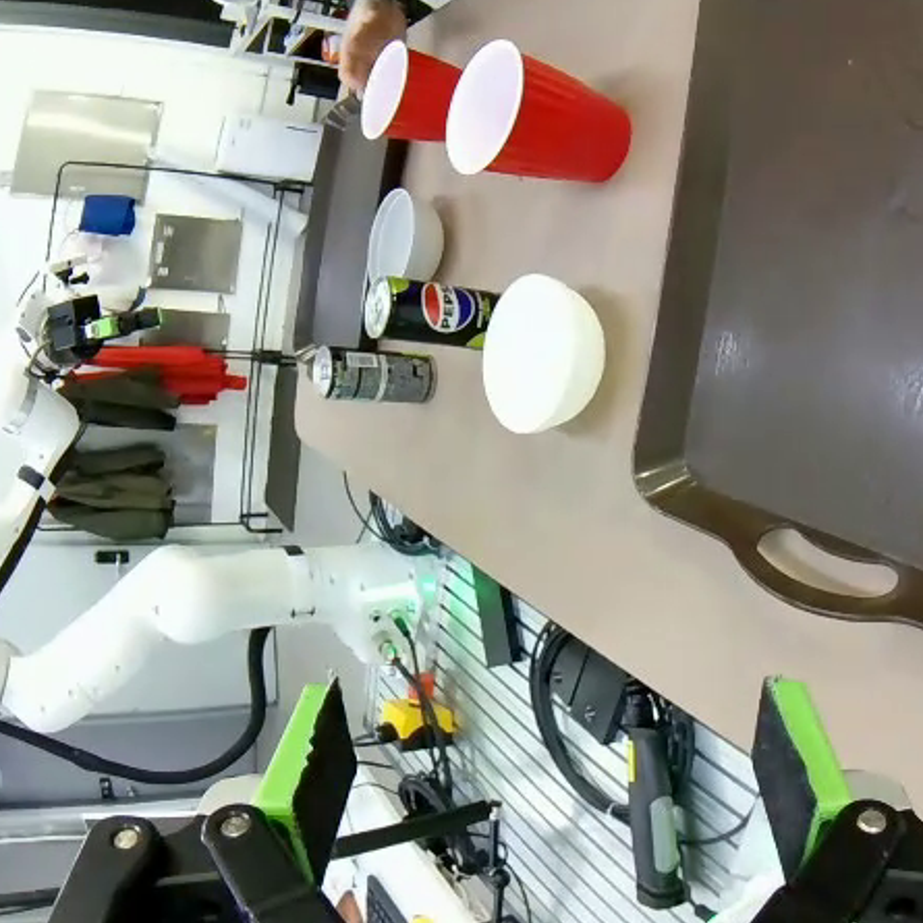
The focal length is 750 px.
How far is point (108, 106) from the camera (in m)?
3.44
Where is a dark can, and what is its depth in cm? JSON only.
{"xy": [401, 310], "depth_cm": 57.4}
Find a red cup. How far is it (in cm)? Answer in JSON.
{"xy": [525, 119], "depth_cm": 43.9}
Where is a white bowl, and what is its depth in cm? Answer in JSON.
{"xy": [544, 353], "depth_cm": 50.5}
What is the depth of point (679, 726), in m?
0.65
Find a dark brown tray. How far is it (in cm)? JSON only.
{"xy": [899, 368], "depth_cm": 33.6}
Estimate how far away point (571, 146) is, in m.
0.48
